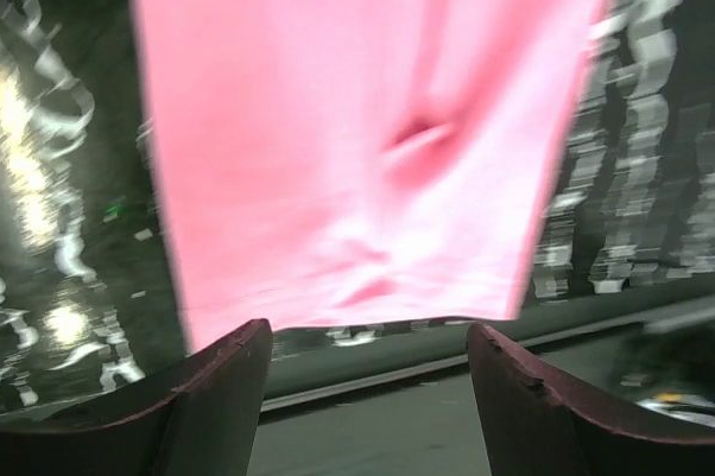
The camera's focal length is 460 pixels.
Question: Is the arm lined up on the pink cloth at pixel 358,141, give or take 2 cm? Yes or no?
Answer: Yes.

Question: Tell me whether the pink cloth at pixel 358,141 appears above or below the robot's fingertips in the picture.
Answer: Above.

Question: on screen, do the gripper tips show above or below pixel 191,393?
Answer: Above.

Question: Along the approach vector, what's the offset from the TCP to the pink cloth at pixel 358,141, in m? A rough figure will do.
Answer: 0.11 m.

